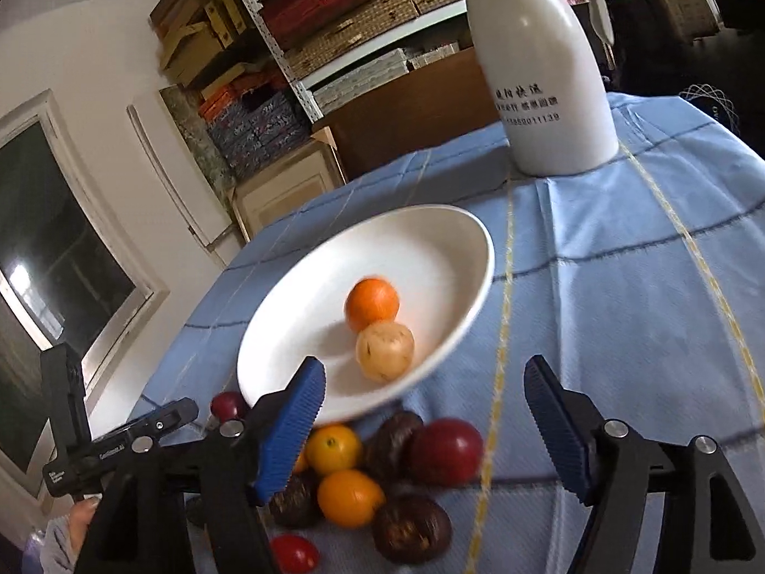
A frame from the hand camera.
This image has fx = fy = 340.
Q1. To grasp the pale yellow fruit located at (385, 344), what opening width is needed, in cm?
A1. 3.9

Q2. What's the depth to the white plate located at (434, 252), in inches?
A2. 13.2

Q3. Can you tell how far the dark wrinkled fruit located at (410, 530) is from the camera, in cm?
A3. 12.8

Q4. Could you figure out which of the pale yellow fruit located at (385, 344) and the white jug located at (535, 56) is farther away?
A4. white jug

